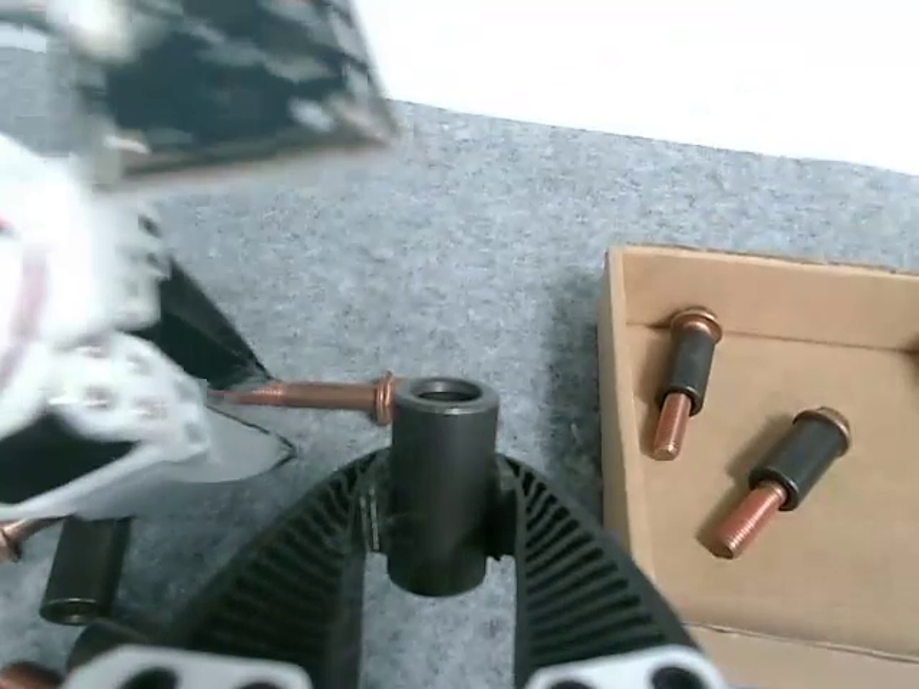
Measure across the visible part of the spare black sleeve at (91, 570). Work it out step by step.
Physical span ≈ 1.9 cm
Edges: (53, 559), (119, 578)
Apparent span = √((119 − 53)² + (578 − 559)²) = 69 px
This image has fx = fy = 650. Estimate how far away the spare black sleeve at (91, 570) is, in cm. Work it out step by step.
Distance from the camera = focal length × physical span / apparent span = 650 × 1.9 / 69 = 17.9 cm
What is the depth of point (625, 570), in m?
0.091
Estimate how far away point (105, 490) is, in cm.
13.5
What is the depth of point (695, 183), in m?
0.374
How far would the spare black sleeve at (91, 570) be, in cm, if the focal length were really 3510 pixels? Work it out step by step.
Distance from the camera = focal length × physical span / apparent span = 3510 × 1.9 / 69 = 96.7 cm
